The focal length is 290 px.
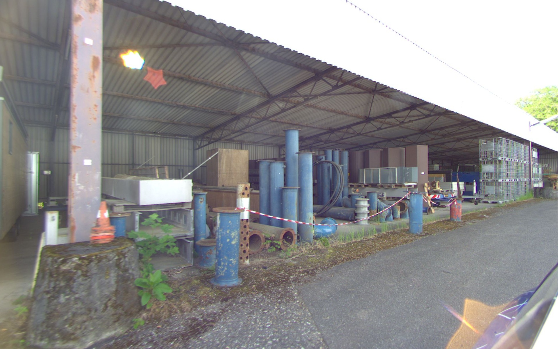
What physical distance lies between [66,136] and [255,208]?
13.0 meters

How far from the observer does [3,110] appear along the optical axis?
460 cm

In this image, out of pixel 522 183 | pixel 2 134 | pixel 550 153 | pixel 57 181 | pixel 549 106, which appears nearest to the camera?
pixel 2 134

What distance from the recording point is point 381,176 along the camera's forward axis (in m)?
11.7

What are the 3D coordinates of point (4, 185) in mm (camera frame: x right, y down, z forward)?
(-4455, 221, 4753)

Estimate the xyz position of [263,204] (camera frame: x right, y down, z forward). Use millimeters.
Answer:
(-279, 757, 6797)

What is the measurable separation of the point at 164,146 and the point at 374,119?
1340 centimetres

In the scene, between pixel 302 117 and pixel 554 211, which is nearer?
pixel 554 211

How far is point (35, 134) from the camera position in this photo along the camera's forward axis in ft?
46.8

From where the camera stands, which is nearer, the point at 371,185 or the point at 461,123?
the point at 371,185

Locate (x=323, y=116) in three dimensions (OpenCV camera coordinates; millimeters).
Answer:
(2832, -3119, 17154)

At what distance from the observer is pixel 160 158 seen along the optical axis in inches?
710

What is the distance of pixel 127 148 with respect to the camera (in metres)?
16.9

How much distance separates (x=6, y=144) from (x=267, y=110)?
11489mm

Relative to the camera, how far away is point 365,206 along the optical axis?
8739 mm

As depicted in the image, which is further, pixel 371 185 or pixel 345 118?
pixel 345 118

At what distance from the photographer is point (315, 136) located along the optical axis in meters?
21.1

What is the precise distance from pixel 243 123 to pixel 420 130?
14.3 metres

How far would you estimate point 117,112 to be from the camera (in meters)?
13.9

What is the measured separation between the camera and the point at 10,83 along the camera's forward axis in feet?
16.1

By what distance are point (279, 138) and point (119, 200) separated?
1816 cm

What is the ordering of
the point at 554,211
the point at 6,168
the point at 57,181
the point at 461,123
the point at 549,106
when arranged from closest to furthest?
the point at 6,168 < the point at 554,211 < the point at 57,181 < the point at 461,123 < the point at 549,106

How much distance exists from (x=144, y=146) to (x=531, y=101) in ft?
198
